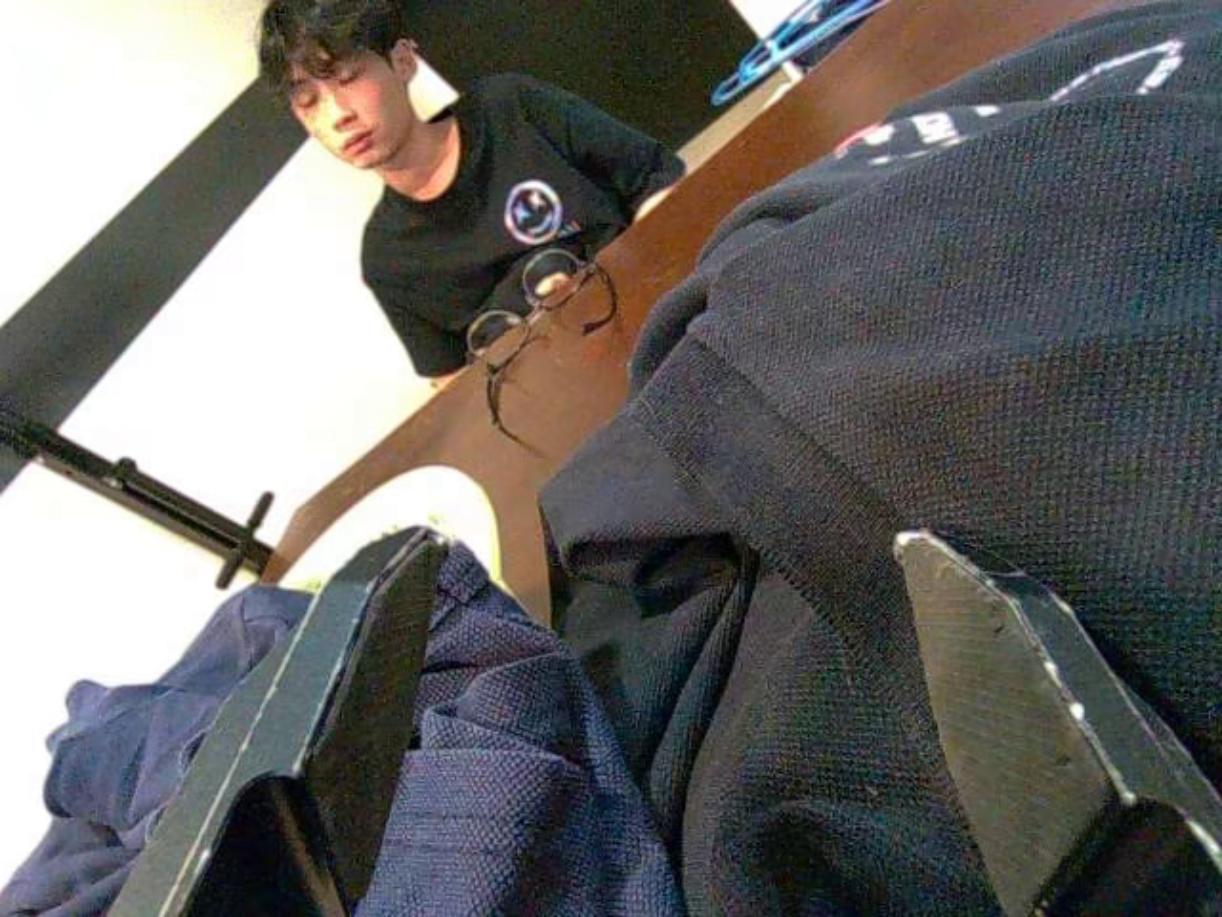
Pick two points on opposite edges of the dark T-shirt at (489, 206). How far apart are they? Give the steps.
True size ≈ 39.3 cm
Edge pixels: (379, 300), (601, 113)
Size in the image = √((601 - 379)² + (300 - 113)²) = 290 px
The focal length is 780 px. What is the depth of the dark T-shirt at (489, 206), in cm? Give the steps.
Depth = focal length × true size / size in the image = 780 × 39.3 / 290 = 105.7 cm
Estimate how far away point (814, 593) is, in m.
0.128
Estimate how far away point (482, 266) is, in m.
1.030
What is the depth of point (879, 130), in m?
0.202
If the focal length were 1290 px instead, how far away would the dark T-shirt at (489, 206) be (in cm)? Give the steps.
Depth = focal length × true size / size in the image = 1290 × 39.3 / 290 = 174.8 cm
